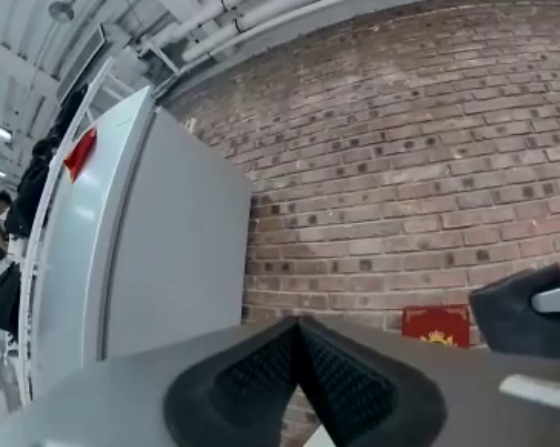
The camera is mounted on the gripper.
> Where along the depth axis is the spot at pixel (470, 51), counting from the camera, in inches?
27 in
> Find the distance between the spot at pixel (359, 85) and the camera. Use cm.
92 cm
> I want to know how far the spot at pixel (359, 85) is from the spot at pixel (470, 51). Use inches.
22 in
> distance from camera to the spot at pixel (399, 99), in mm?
804 mm
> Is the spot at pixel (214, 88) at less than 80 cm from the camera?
Nope
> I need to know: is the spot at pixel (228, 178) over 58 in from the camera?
Nope
